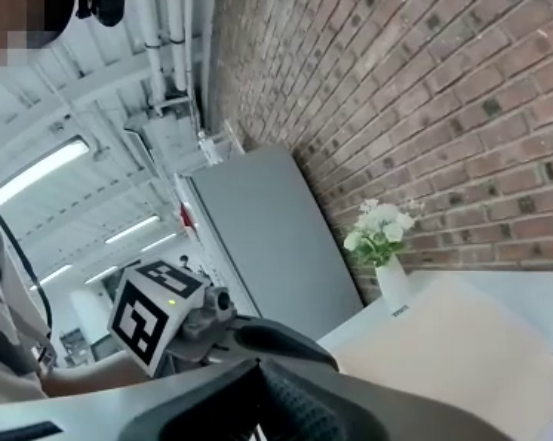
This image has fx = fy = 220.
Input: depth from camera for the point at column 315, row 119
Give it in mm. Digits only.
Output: 933
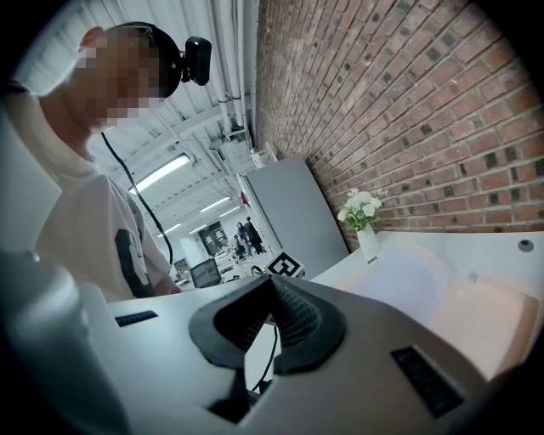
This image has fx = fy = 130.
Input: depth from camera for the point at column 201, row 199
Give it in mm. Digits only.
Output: 3489
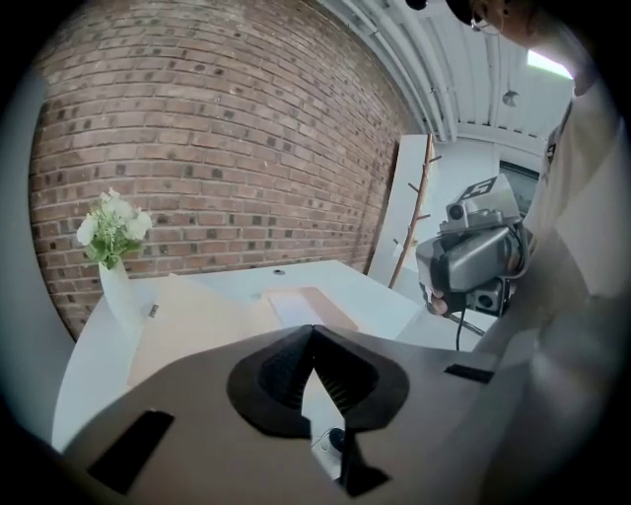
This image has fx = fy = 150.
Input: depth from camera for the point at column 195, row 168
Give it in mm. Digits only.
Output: 404
